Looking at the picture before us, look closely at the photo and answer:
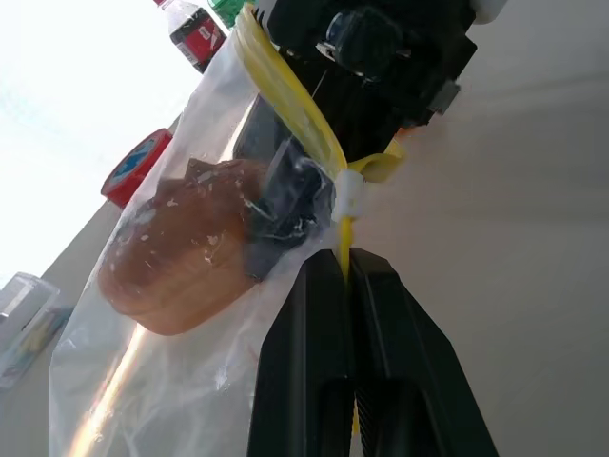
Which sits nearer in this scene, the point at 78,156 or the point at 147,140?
the point at 147,140

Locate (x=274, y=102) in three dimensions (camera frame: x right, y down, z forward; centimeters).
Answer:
(-0.9, -3.9, 11.3)

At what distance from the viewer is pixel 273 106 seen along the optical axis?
11.4cm

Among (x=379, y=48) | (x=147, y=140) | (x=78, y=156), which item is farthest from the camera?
(x=78, y=156)

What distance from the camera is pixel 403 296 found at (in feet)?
0.24

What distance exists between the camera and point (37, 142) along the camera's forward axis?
73.1 centimetres

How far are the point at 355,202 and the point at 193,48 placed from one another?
51.3 centimetres

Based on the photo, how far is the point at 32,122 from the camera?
2.378 feet

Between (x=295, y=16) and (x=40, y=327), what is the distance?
40.8cm

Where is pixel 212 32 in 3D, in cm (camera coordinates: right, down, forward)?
(-12.5, -27.4, 51.2)

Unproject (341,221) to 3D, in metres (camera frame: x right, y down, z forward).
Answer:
(0.009, -0.003, 0.092)

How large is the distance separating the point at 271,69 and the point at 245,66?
0.054 feet

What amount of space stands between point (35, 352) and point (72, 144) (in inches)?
21.24

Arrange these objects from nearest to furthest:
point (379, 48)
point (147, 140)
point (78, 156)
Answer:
1. point (379, 48)
2. point (147, 140)
3. point (78, 156)

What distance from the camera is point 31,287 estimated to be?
1.407 feet

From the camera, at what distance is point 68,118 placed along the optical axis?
76.2 centimetres

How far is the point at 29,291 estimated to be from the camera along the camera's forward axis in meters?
0.43

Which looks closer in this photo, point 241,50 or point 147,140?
point 241,50

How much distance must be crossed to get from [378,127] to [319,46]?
0.110 ft

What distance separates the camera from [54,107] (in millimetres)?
746

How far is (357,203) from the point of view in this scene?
0.09 m

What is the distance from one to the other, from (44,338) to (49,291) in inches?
2.06
